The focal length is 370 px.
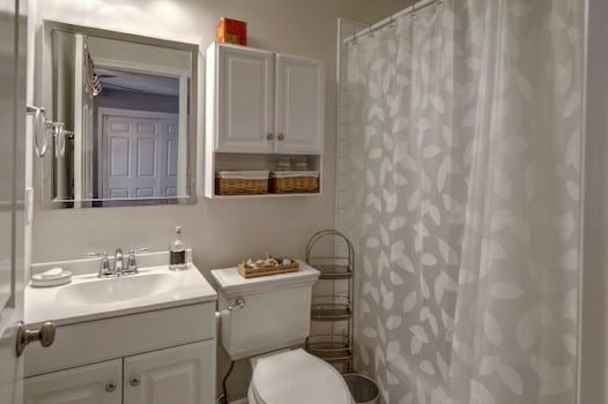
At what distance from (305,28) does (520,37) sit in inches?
47.4

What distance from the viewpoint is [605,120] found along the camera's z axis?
16.8 inches

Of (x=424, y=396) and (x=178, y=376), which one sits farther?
(x=424, y=396)

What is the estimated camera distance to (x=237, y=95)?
1.76m

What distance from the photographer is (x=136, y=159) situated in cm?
171

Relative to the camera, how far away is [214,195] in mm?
1776

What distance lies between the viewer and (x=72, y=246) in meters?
1.62

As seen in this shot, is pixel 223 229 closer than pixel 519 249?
No

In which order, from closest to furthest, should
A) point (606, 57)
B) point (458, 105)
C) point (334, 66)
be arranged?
1. point (606, 57)
2. point (458, 105)
3. point (334, 66)

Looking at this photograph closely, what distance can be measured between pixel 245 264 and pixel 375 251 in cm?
70

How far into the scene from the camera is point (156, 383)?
137 centimetres

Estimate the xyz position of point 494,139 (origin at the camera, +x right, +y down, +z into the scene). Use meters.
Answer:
(0.64, -0.21, 1.27)

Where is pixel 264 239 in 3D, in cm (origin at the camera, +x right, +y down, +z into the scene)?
(-22, 21, 206)

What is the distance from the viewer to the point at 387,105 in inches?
74.8

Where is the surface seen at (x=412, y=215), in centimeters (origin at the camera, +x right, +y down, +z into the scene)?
(51, 6, 176)

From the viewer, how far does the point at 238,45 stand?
1776 mm

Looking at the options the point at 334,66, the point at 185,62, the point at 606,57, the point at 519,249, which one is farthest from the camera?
the point at 334,66

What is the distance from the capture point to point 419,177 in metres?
1.71

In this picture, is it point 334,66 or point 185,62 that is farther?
point 334,66

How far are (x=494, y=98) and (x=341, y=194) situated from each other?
3.64ft

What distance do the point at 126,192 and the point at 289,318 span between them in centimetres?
97

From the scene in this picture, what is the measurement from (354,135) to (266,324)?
1.15 m

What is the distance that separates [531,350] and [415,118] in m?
1.02
